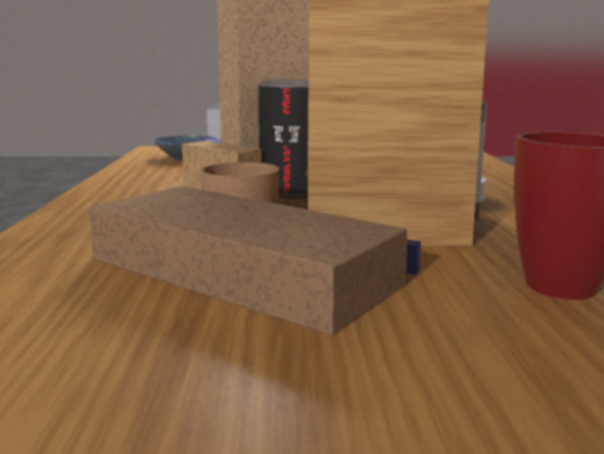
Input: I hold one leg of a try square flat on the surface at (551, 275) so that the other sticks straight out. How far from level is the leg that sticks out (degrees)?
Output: 14 degrees.
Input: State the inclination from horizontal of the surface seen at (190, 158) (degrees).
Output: 90 degrees.
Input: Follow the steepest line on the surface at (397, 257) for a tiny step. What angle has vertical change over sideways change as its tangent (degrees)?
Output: 90 degrees.
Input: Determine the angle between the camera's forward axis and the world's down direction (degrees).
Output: 73 degrees.
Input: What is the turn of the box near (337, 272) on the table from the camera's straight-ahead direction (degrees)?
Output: 53 degrees.
